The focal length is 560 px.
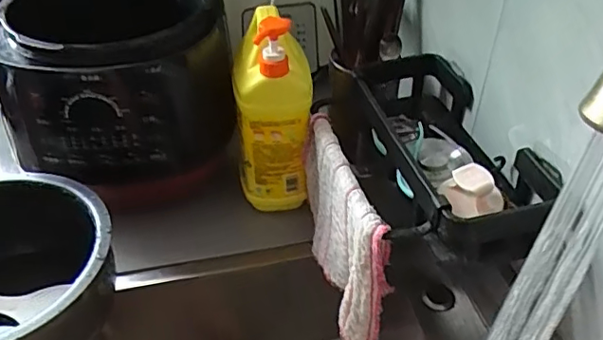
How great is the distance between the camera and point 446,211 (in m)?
0.488

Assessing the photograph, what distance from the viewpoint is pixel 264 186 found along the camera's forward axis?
2.339 ft

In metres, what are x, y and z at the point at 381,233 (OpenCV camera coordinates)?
(0.072, 0.057, 0.506)

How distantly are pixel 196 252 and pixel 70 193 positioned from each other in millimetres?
191

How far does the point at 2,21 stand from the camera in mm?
676

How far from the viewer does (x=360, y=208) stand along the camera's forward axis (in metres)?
0.538

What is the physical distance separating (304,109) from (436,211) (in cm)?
21.6

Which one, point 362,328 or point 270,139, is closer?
point 362,328

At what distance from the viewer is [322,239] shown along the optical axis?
641 mm

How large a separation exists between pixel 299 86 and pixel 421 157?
158mm

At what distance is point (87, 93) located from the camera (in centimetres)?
61.2

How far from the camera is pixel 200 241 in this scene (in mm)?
736

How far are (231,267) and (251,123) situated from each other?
0.182 meters

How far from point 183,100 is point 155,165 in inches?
3.35

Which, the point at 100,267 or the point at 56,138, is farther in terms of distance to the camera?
the point at 56,138

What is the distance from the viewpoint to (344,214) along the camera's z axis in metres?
0.567

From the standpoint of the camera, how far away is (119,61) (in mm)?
600

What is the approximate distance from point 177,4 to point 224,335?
47.4cm

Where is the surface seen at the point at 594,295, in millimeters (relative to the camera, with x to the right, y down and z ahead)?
(263, 112, 504)

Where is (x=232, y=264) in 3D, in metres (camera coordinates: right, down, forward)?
(-0.085, 0.117, 0.698)

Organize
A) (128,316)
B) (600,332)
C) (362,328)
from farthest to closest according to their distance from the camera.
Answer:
(128,316) > (362,328) > (600,332)

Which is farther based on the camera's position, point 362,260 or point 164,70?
point 164,70

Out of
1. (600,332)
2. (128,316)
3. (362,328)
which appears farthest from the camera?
(128,316)
